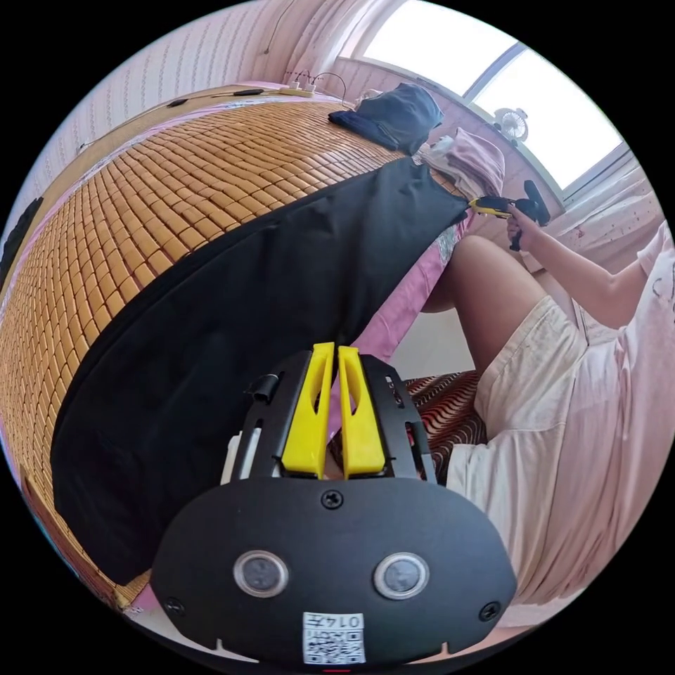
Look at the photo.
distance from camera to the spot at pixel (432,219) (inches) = 13
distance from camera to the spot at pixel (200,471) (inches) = 5
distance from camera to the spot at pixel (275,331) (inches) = 7
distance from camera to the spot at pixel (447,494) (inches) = 2
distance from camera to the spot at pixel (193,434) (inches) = 5
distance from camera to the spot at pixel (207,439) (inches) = 5
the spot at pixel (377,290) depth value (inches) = 9
